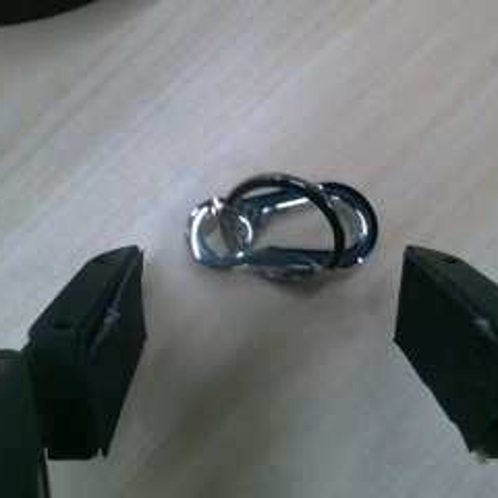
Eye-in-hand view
Prompt: What's the span of the small metal clip along its longest direction? Reply in plain English.
Response: 0.047 m, roughly.

Prompt: Give me the width of the small metal clip, please. Reply in plain English.
Response: That'd be about 0.025 m.

